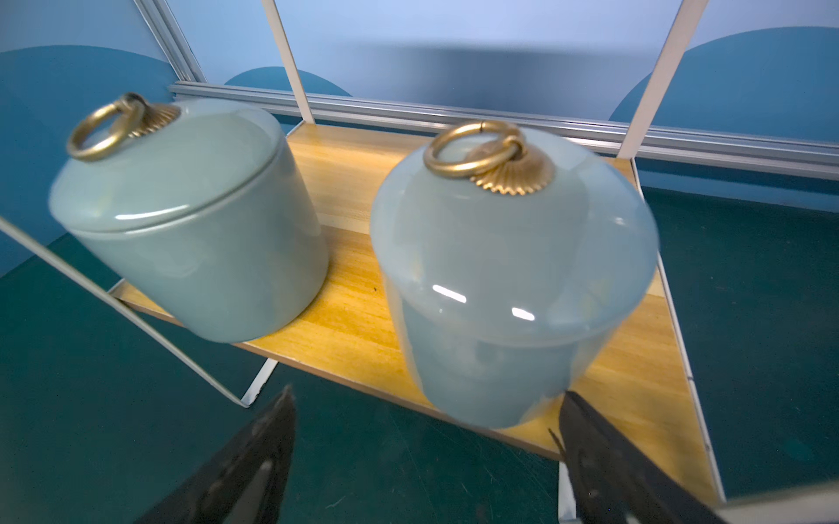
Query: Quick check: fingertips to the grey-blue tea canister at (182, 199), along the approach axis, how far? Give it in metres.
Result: 0.034 metres or so.
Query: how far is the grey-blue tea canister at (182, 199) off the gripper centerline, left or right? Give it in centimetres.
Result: Around 8.2 centimetres to the left.
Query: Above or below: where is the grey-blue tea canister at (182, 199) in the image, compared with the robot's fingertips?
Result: In the image, the grey-blue tea canister at (182, 199) is above the robot's fingertips.
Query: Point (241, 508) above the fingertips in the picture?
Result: No.
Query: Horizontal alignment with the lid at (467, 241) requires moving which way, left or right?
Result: I'd say right.
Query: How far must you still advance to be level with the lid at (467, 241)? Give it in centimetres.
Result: Roughly 0.5 centimetres.
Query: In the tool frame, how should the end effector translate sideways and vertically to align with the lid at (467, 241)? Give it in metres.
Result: Move the gripper 0.012 metres to the right and 0.057 metres up.
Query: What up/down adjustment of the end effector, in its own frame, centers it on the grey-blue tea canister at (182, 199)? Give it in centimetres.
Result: Go 5.8 centimetres up.
